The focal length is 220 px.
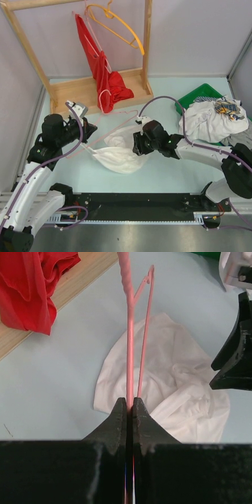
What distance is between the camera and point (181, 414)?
13.27 inches

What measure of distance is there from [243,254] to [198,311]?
26.6 centimetres

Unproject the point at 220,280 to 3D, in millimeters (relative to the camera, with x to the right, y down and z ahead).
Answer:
(218, -226, 497)

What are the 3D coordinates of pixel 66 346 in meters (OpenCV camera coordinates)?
(-0.108, -0.057, 0.403)

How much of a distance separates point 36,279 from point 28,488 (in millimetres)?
295

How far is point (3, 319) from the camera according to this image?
33.8 centimetres

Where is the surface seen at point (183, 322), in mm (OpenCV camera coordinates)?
(117, -113, 445)

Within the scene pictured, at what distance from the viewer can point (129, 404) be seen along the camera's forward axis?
0.129 meters

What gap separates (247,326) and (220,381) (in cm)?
9.2

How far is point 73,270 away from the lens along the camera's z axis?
0.400 metres

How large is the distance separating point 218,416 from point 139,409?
0.313 m

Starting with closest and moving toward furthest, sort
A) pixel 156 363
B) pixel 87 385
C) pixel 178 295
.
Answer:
pixel 87 385 → pixel 156 363 → pixel 178 295

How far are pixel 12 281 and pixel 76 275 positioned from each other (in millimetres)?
142

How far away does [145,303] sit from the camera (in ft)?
1.482

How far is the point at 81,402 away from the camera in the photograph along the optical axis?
0.370m

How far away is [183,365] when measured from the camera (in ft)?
1.346

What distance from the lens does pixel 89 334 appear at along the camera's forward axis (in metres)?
0.415

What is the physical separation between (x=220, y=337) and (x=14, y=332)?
1.265ft

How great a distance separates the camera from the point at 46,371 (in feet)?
1.258

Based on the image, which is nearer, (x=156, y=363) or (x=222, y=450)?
(x=222, y=450)

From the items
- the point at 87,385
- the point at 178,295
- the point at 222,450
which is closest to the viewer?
the point at 222,450

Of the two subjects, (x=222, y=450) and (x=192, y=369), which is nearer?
(x=222, y=450)

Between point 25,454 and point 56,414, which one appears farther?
point 56,414
